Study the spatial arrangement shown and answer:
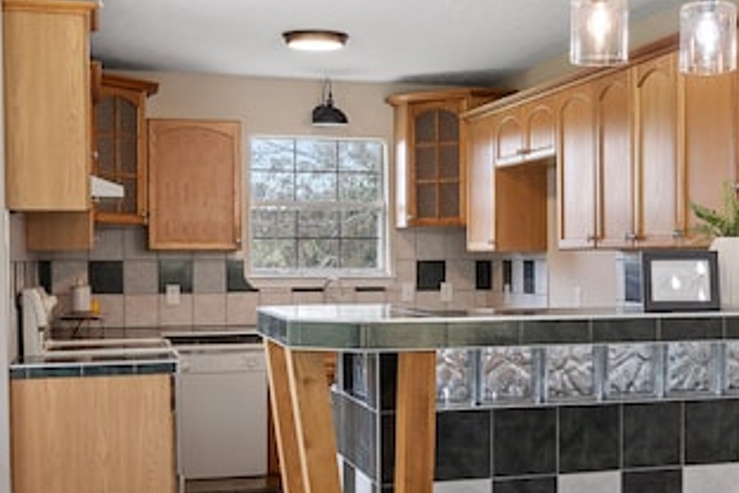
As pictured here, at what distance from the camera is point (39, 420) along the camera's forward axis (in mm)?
4546

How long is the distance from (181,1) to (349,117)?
226cm

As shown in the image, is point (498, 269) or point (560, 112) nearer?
point (560, 112)

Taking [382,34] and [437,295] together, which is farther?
[437,295]

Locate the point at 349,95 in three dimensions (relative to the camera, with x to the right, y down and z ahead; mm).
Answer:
(-118, -934, 7271)

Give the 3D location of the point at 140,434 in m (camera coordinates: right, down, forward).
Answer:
(-0.89, 0.74, 4.62)

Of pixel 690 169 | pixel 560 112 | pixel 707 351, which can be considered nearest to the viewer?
pixel 707 351

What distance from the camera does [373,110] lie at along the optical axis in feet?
23.9

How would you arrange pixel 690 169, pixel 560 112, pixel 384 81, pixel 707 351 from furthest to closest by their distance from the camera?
1. pixel 384 81
2. pixel 560 112
3. pixel 690 169
4. pixel 707 351

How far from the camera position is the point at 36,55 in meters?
4.60

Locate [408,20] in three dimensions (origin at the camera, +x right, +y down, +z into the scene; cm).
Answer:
(19, -105, 541)

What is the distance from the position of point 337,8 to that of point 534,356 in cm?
252

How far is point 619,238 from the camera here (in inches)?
200

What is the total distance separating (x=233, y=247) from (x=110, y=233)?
2.31 ft

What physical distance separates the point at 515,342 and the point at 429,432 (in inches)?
12.6

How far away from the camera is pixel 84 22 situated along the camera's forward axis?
4668 mm

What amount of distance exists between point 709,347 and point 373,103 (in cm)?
431

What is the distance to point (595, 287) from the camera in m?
5.99

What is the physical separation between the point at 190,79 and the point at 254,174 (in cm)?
68

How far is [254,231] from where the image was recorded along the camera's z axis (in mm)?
7218

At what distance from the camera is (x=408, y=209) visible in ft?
23.2

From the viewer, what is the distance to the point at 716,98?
4.20 m
